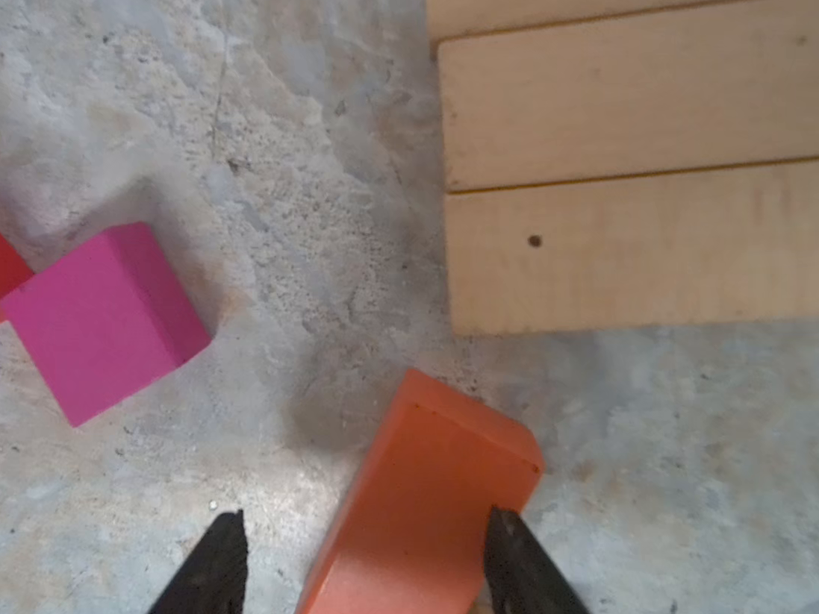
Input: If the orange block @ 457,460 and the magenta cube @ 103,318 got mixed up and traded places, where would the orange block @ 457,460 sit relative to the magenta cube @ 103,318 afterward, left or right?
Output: left
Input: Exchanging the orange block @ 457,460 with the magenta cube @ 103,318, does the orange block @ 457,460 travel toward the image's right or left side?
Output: left
